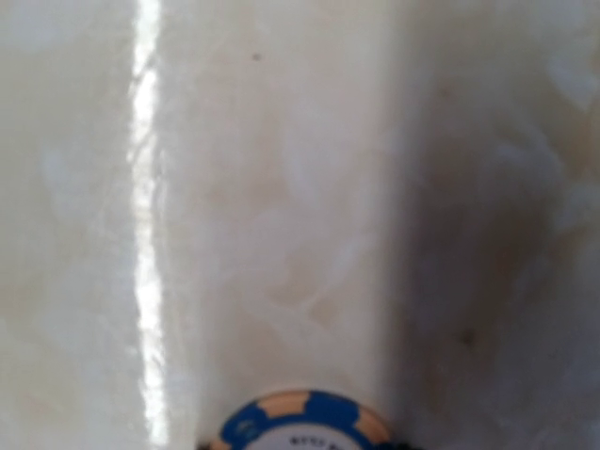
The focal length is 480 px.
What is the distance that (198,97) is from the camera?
0.079 m

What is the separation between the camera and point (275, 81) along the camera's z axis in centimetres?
7.9

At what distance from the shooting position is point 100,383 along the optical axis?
0.090 m

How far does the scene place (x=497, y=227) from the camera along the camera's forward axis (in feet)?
0.276

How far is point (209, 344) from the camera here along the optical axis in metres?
0.088

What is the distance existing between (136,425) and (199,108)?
2.54 inches

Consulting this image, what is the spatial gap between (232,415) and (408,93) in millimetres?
69

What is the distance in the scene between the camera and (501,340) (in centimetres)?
8.9

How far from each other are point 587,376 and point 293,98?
0.082 m

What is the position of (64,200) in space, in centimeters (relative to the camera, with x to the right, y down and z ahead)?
(-4.3, -0.5, 8.3)

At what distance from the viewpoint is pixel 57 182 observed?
8.2cm

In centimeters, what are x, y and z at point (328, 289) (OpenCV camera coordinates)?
(0.5, 1.2, 8.6)

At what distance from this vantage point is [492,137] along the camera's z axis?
3.19 inches

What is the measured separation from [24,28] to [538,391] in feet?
0.403

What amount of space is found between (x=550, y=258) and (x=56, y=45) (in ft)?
0.326

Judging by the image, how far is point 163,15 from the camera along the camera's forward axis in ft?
0.251

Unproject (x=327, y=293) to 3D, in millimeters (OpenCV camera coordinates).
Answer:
(5, 12, 86)
